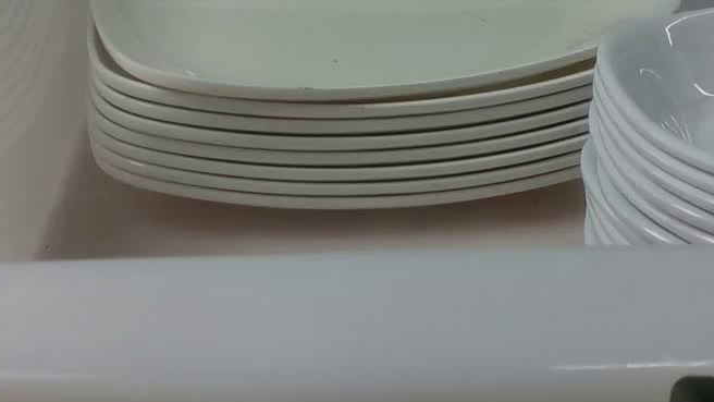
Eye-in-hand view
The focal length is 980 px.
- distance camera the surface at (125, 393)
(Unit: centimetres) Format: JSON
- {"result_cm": 13.9}
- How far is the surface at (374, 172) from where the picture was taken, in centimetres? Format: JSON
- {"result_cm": 37.1}
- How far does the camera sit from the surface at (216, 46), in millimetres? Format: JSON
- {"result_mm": 415}
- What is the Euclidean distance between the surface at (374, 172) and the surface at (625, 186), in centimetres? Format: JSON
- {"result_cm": 10.9}
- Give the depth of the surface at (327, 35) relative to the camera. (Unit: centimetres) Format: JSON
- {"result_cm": 42.8}
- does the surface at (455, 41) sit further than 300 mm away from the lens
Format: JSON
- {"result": true}
